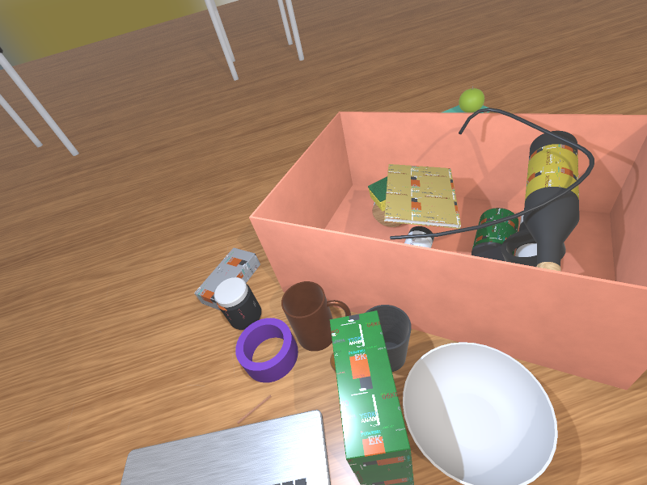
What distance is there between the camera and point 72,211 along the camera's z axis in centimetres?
122.8

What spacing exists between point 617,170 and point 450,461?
2.041 ft

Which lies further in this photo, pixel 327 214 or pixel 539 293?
pixel 327 214

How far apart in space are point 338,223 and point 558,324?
0.528 m

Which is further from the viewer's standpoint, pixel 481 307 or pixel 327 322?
pixel 327 322

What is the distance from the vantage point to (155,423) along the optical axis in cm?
61.3

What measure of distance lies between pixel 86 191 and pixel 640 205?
1609mm

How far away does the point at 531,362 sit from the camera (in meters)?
0.558

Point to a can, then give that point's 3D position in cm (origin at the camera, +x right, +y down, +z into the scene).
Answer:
(493, 234), at (32.4, -1.5, 66.3)

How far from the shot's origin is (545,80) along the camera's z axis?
1208mm

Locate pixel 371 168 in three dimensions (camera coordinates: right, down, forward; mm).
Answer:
(128, -197, 926)

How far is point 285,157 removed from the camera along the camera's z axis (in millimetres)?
1195

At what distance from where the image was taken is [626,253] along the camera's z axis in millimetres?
599

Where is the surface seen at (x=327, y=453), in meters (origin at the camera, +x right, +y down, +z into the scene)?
(0.005, 0.318, 0.524)

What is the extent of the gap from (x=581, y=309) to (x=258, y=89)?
5.518 feet

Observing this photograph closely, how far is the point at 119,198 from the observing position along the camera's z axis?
122.6 centimetres

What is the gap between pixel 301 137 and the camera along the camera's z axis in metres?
1.273

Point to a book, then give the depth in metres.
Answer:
(421, 196), 0.627 metres

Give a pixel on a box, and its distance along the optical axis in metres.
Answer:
(370, 402), 0.368 metres

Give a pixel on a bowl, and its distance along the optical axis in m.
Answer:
(479, 415), 0.517 m

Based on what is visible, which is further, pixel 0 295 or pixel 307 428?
pixel 0 295
